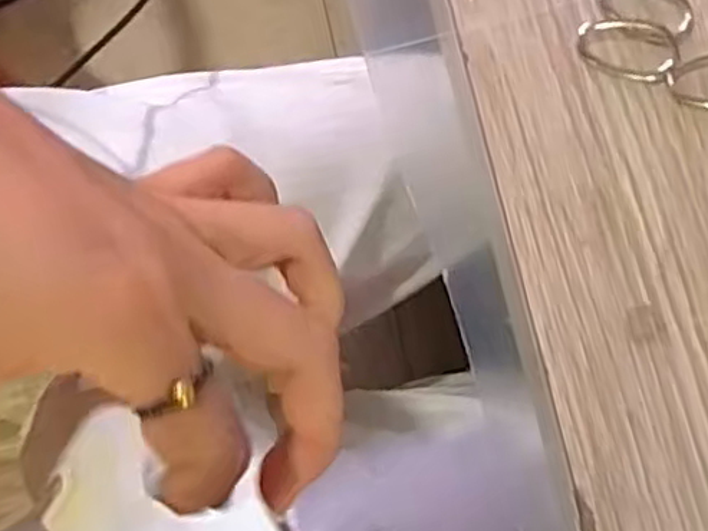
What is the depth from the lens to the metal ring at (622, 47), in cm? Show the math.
Edge pixels: (576, 39), (679, 60)
Actual size across the view: about 3.5 cm
Size in pixels = sqrt((679 - 576)^2 + (60 - 39)^2) = 105 px
Focal length: about 840 px
Depth = focal length * actual size / size in pixels = 840 * 3.5 / 105 = 28.0 cm
